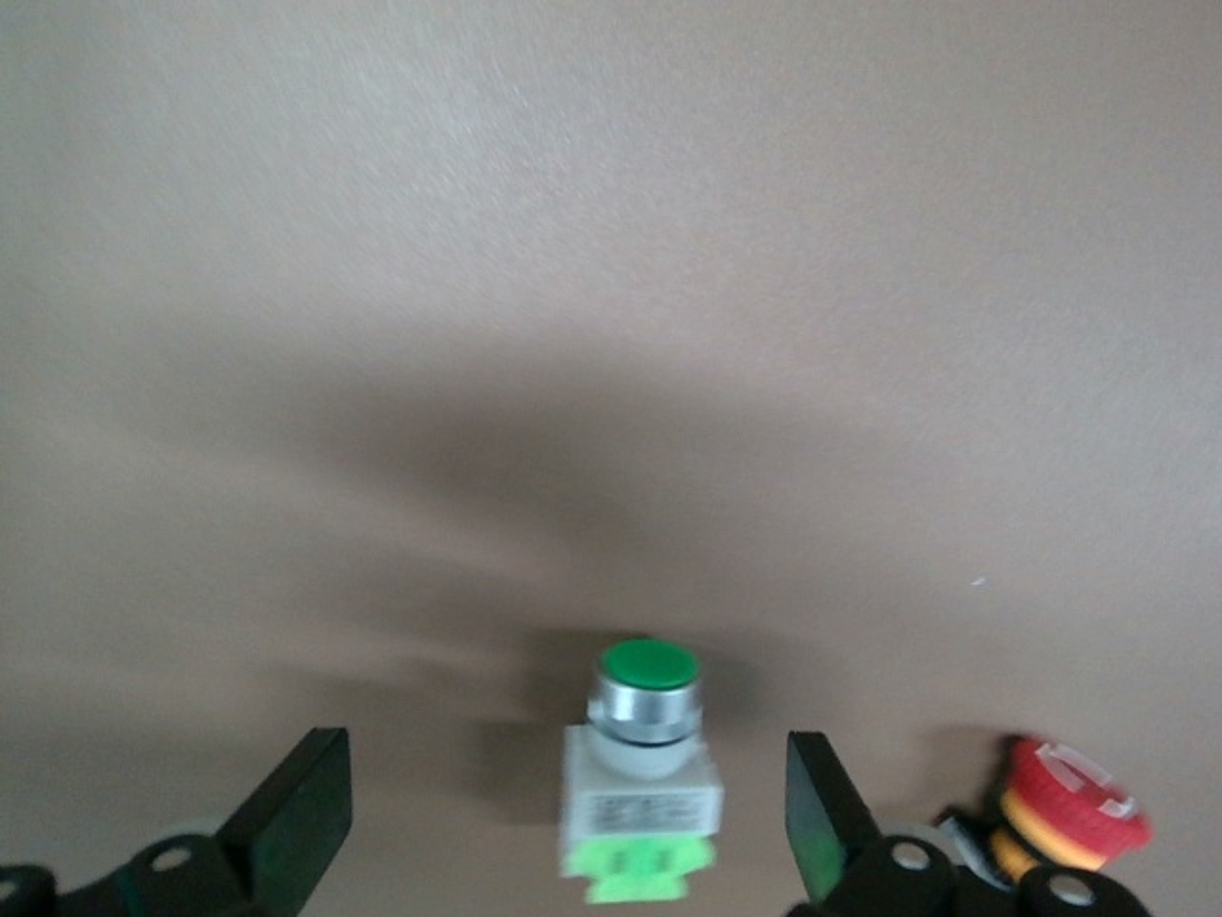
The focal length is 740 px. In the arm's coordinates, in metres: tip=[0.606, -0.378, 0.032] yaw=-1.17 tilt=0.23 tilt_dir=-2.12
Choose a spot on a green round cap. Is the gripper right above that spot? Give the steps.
Green round cap: at (650, 663)
Where the gripper would land: (558, 656)
Error right in the image ~ 0.024 m
Error up in the image ~ 0.002 m
Image right, in the arm's axes = (cos(yaw), sin(yaw)) = (cos(-1.17), sin(-1.17)) = (0.390, -0.921)
Image up, in the arm's axes = (-sin(yaw), cos(yaw)) = (0.921, 0.390)
Move = error right * image right + error up * image up = 0.024 * (0.390, -0.921) + 0.002 * (0.921, 0.390) = (0.011, -0.021) m
New position = tip + move = (0.606, -0.378) + (0.011, -0.021) = (0.617, -0.399) m
Distance to move = sqrt(0.011**2 + (-0.021)**2) = 0.024 m
Lined up (within 0.02 m)? 0.024 >= 0.02, so no
